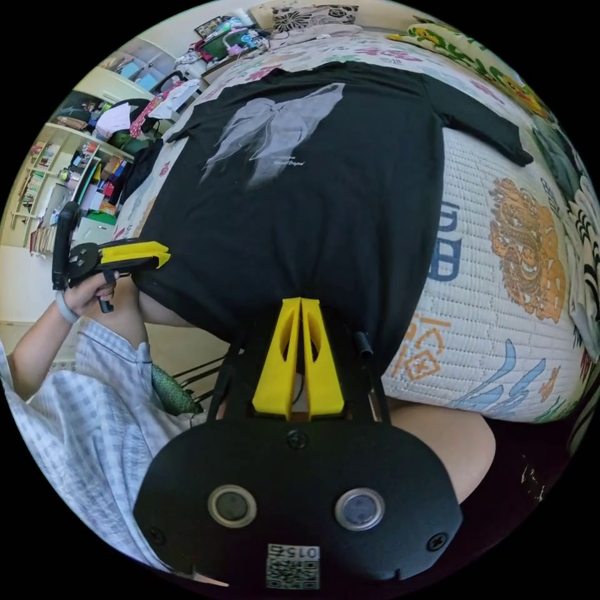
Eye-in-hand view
Relative to the camera, the point at (325, 204) sits at a depth of 5.9 in.
Seen from the camera, of the point at (344, 168) and the point at (259, 199) the further one is the point at (259, 199).
The nearer to the camera, of the point at (174, 282) and the point at (424, 283), is the point at (424, 283).
The estimated depth of the point at (297, 190) from the camera is 6.3 in.
The z-distance from the camera to the point at (282, 195) is 6.6 in.
The straight-line distance between the point at (259, 199) and the point at (344, 168) is 3.9 in.
